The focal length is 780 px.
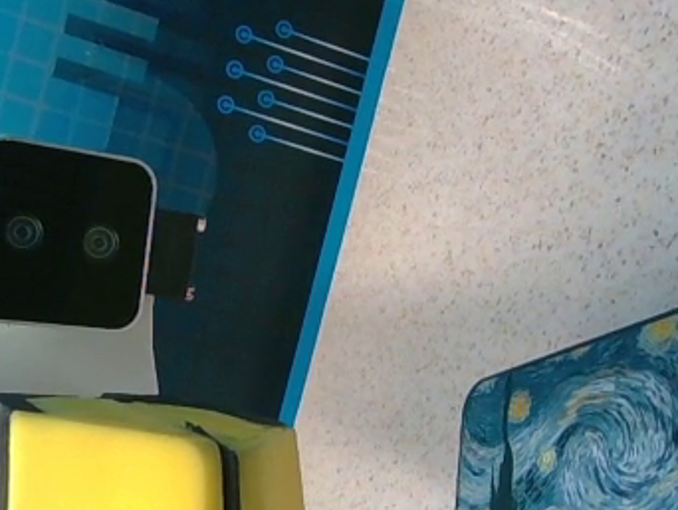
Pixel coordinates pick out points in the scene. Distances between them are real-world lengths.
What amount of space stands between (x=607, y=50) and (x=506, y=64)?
0.11m

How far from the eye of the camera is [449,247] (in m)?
0.55

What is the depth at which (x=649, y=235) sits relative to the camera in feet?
1.24

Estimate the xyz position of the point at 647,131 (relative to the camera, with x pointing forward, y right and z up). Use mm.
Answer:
(402, 147, 58)

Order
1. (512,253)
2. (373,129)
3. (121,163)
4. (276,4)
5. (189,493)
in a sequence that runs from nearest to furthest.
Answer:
(189,493), (121,163), (512,253), (373,129), (276,4)

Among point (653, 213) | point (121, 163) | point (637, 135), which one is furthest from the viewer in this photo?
point (637, 135)

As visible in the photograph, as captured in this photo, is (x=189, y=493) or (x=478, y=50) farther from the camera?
(x=478, y=50)

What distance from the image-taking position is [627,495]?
23.7 centimetres

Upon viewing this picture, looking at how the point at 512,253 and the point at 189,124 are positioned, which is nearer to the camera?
the point at 512,253

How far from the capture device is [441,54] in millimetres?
666

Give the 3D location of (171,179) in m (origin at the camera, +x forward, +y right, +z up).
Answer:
(0.782, -0.170, 0.075)

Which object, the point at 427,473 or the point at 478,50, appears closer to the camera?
the point at 427,473

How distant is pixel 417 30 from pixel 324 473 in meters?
0.40

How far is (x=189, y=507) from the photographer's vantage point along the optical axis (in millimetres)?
98

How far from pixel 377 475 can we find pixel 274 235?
33.6 cm

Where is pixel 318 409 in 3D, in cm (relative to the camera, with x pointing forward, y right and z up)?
(69.0, -1.9, -13.9)

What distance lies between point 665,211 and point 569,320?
71 mm

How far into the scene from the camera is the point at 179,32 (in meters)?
0.79

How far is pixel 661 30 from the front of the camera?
1.373 feet

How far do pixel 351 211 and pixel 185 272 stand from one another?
0.56 m

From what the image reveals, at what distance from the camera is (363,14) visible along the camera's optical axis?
857 millimetres

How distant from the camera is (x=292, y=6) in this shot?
82.9 centimetres
